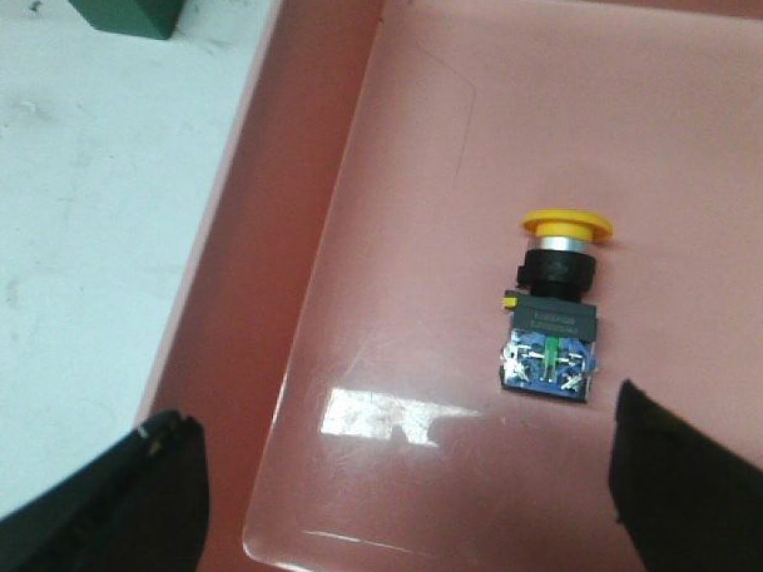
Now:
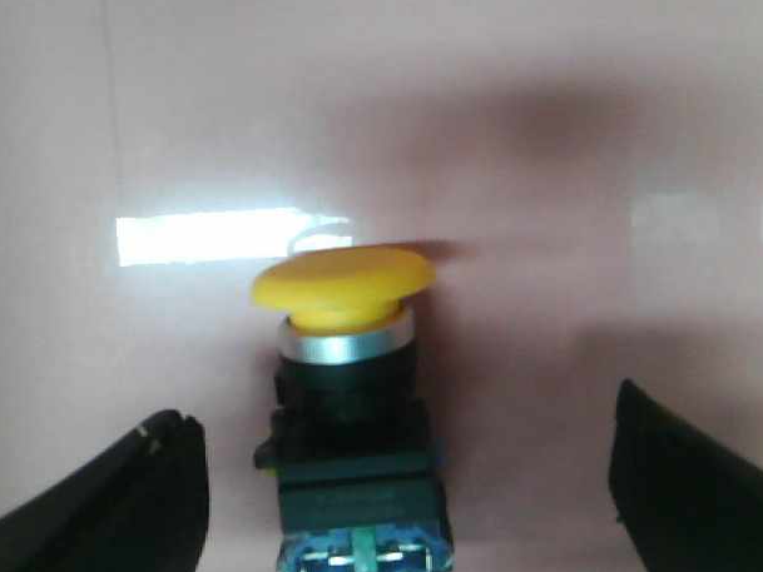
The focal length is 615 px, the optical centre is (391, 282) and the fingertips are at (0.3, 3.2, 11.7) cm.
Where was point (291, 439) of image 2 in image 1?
[521, 289]
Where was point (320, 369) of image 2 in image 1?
[547, 252]
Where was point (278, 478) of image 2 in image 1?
[516, 303]
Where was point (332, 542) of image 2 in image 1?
[535, 341]
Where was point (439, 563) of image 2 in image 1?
[588, 368]
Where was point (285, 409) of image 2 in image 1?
[520, 284]
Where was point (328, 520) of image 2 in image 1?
[537, 326]
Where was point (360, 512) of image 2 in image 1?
[554, 326]
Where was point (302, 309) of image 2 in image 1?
[545, 219]
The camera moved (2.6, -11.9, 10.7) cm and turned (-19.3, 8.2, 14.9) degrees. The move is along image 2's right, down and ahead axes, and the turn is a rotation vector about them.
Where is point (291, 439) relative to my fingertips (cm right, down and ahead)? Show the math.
Same point in image 1: (521, 289)
Lens distortion: small
With the camera's turn undone = (521, 289) rotated by (19.3, -8.2, -14.9) degrees = (406, 54)
Parallax in y = 54 - 439 = -385 px
Pixels from centre = 54 - 282 = -228 px
Depth = (focal length * move down - pixels from centre * move ahead) / parallax = (615 * (-11.9) - (-228) * 10.7) / (-385) = (-7318.5 - (-2439.6)) / (-385) = -4878.9 / (-385) = 12.7 cm
Right of the camera = (x - centre x) * depth / focal length = (291 - 391) * 12.7 / 615 = -2.1 cm
Down from the camera = (y - centre y) * depth / focal length = (439 - 282) * 12.7 / 615 = 3.2 cm
From the fingertips = (right, down, depth) - fingertips = (-2.1, 3.2, 12.7) - (0.3, 3.2, 11.7) = (-2.4, 0.0, 1.0) cm
Would the fingertips close on that exact spot? maybe
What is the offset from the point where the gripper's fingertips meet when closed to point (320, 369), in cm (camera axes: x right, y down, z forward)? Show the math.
Same point in image 1: (547, 252)
Lens distortion: small
With the camera's turn undone = (547, 252) rotated by (19.3, -8.2, -14.9) degrees = (424, 7)
Parallax in y = 7 - 369 = -362 px
Pixels from centre = 7 - 282 = -275 px
Depth = (focal length * move down - pixels from centre * move ahead) / parallax = (615 * (-11.9) - (-275) * 10.7) / (-362) = (-7318.5 - (-2942.5)) / (-362) = -4376 / (-362) = 12.1 cm
Right of the camera = (x - centre x) * depth / focal length = (320 - 391) * 12.1 / 615 = -1.4 cm
Down from the camera = (y - centre y) * depth / focal length = (369 - 282) * 12.1 / 615 = 1.7 cm
From the fingertips = (right, down, depth) - fingertips = (-1.4, 1.7, 12.1) - (0.3, 3.2, 11.7) = (-1.7, -1.5, 0.4) cm
Would the fingertips close on that exact spot? maybe
